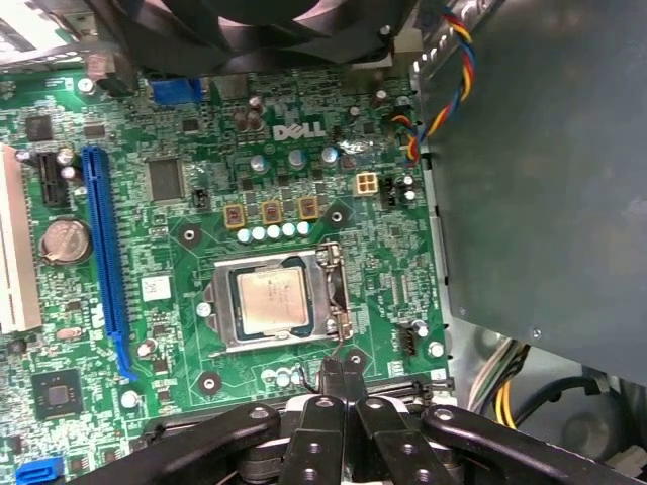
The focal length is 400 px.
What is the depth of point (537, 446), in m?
0.089
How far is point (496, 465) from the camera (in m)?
0.090
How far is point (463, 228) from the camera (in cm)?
19.7
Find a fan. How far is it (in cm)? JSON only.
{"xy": [176, 37], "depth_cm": 13.5}
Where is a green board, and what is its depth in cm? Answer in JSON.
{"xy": [385, 241], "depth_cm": 21.1}
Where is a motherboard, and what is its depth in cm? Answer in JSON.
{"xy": [229, 237], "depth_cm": 20.3}
